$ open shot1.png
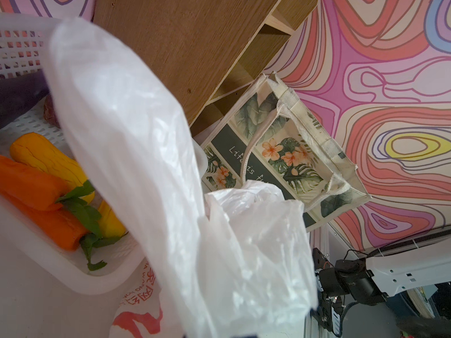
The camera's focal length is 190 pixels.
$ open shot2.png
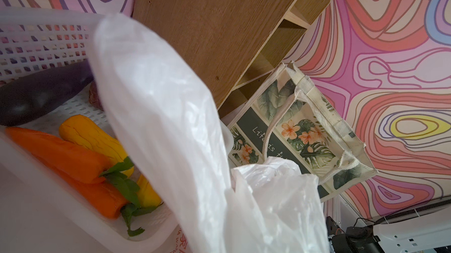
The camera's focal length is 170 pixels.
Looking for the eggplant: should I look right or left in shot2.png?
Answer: left
